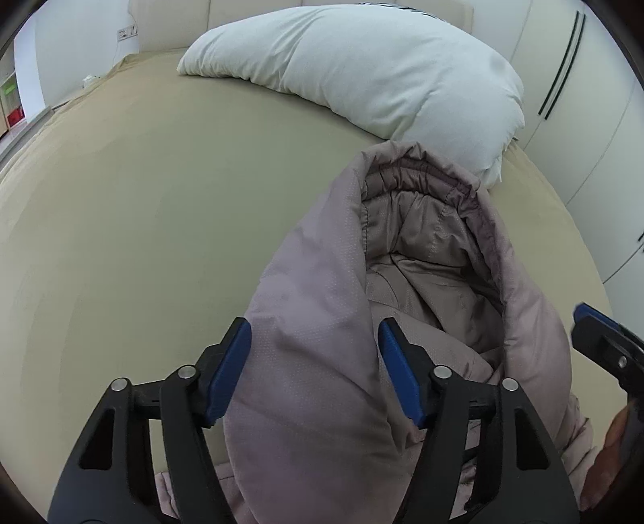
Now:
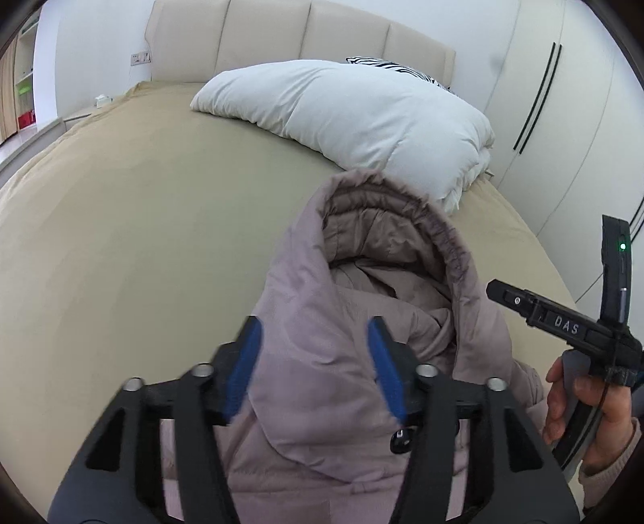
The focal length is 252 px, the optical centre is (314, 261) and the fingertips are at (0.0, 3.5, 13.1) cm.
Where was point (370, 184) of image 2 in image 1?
[408, 159]
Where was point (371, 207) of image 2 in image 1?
[407, 189]
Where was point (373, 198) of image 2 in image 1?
[410, 177]
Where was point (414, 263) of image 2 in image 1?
[464, 268]
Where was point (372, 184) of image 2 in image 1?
[410, 158]
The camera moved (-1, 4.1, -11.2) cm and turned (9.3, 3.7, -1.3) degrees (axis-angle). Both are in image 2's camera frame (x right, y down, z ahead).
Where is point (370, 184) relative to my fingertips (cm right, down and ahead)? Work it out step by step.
In image 1: (408, 159)
Lens distortion: too large to triangulate
Estimated depth ≈ 25.8 cm
Right of the camera ≈ 6.1 cm
Down from the camera ≈ -8.3 cm
Offset = (right, down, depth) - fingertips = (6.1, -8.3, 25.8) - (0.0, 3.5, 13.1) = (6.1, -11.8, 12.7) cm
Between the fingers? no
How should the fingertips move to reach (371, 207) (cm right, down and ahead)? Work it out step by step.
In image 1: (407, 189)
Lens distortion: small
Corrected for the turn = (407, 189) rotated by (-9.3, -3.7, 1.3) degrees = (387, 234)
Disparity in y = 234 - 207 = 27 px
Pixels from centre = 234 - 261 = -27 px
Depth = (focal length × move down - pixels from centre × move ahead) / disparity = (252 × 4.1 - (-27) × (-11.2)) / 27 = (1033.2 - 302.4) / 27 = 730.8 / 27 = 27.1 cm
Right of the camera ≈ 6.3 cm
Down from the camera ≈ -6.0 cm
Offset = (right, down, depth) - fingertips = (6.3, -6.0, 27.1) - (0.0, 3.5, 13.1) = (6.3, -9.5, 14.0) cm
Between the fingers? no
